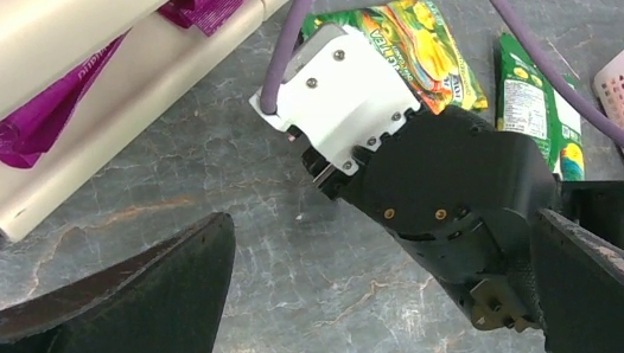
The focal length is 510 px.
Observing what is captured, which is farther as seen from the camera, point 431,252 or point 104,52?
point 104,52

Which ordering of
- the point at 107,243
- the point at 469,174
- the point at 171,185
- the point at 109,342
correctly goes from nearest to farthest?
1. the point at 109,342
2. the point at 469,174
3. the point at 107,243
4. the point at 171,185

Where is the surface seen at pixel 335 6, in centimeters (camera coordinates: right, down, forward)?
(2.2, -15.5, 46.2)

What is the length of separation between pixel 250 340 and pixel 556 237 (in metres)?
0.28

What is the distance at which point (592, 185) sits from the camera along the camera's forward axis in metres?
0.23

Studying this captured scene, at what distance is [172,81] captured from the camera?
352mm

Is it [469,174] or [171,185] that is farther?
[171,185]

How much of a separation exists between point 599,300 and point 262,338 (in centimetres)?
29.4

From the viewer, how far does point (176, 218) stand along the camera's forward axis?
35.8 cm

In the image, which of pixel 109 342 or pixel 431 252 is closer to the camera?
pixel 109 342

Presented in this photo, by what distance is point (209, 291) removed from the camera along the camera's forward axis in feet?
0.44

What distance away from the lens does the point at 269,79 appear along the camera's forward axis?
0.25m

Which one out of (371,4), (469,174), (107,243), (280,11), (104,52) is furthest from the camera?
(371,4)

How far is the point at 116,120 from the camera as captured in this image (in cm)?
33.0

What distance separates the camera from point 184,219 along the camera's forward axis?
0.36m

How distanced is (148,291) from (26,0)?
2.88 inches

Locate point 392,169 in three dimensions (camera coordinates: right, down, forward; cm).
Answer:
(3.4, -0.3, 21.1)

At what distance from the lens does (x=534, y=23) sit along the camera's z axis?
1.945 feet

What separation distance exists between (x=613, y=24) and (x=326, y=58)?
24.96 inches

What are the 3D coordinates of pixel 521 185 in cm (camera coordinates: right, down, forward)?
(7.6, 0.3, 17.8)

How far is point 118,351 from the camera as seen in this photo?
9.1 centimetres

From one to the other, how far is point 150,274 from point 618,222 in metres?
0.20

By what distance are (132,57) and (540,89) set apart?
39.9cm
